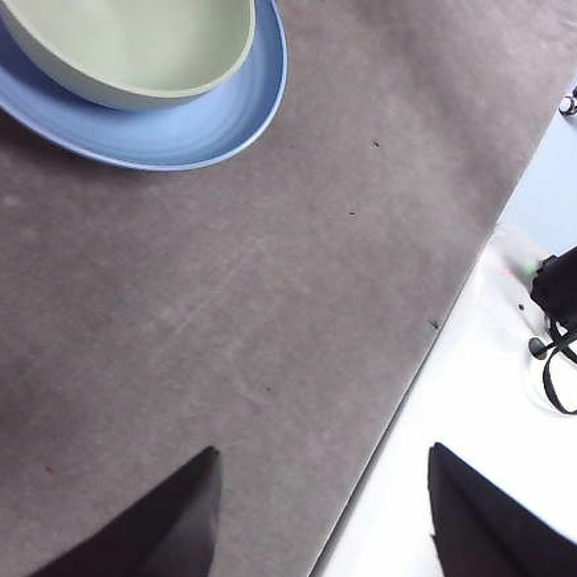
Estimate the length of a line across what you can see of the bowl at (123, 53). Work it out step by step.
Real span ~ 12.5 cm
Opposite edges: (28, 54), (246, 54)
Apparent span = 246 - 28 = 218 px
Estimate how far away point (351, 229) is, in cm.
45.2
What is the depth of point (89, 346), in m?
0.327
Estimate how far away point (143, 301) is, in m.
0.351
